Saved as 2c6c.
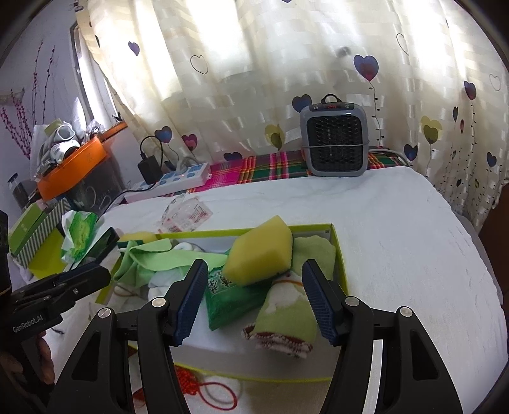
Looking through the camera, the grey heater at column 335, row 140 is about 0.28 m away.
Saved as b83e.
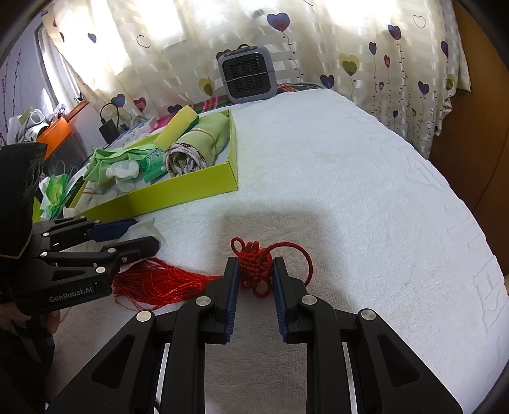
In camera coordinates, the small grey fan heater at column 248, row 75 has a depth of 0.33 m.
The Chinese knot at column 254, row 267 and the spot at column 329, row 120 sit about 0.23 m from each other.
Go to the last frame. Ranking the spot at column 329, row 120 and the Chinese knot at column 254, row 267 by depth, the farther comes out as the spot at column 329, row 120.
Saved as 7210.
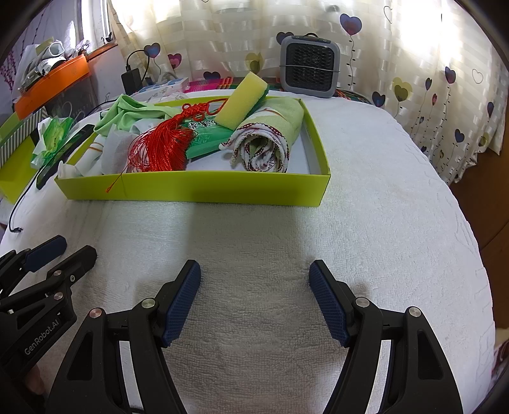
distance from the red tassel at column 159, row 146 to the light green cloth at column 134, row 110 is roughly 0.07 m
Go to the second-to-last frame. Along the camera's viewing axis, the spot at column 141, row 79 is 0.38 m out.
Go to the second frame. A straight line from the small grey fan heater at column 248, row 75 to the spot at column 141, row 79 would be 0.32 m long.
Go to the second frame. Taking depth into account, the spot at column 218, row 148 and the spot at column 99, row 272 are 0.18 m apart.
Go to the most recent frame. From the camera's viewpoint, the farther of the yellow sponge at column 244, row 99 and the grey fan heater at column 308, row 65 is the grey fan heater.
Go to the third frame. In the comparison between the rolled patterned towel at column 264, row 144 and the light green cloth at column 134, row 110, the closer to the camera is the rolled patterned towel.
